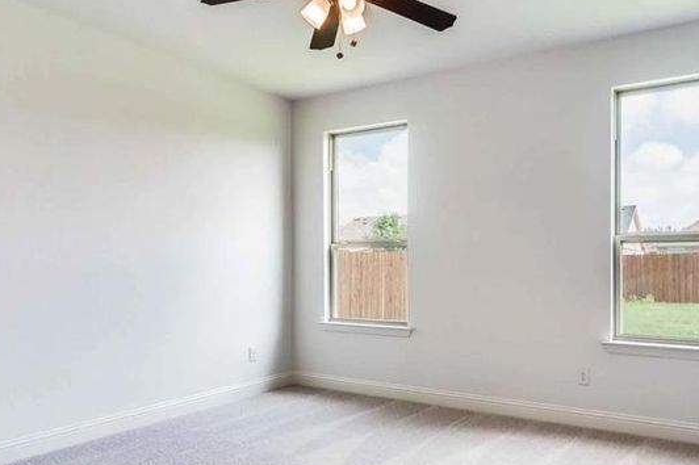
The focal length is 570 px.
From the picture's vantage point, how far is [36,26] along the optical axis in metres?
3.51

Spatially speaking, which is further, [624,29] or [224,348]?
[224,348]

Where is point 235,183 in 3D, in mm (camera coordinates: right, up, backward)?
(-936, 399, -4800)

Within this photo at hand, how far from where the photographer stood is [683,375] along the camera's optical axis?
3503 mm

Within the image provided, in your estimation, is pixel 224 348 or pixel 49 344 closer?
pixel 49 344

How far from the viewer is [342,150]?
17.3 ft

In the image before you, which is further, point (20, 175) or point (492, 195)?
point (492, 195)

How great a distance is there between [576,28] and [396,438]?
2893 mm

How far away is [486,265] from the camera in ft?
14.1

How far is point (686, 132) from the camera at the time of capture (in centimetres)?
366

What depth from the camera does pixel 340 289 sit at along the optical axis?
17.0 ft

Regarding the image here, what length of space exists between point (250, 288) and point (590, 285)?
2.73m

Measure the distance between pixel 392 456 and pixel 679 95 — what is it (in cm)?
296

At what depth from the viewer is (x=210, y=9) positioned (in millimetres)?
3476

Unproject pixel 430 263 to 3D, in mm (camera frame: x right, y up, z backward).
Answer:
(661, -257, -4590)

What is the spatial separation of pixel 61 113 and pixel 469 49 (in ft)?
8.95

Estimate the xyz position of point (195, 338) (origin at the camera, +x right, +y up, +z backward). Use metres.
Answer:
(-1.18, -0.82, -4.40)

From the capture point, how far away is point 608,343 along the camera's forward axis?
3.76 metres

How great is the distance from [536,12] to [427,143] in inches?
55.4

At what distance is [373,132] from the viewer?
507cm

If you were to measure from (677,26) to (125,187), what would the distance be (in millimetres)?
3754
